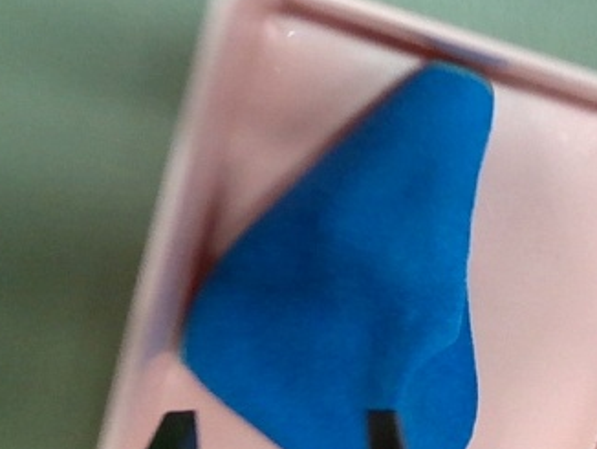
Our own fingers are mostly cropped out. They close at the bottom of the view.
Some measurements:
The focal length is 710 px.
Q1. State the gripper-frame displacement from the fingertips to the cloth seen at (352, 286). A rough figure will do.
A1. right: 21mm; up: 6mm; forward: 119mm

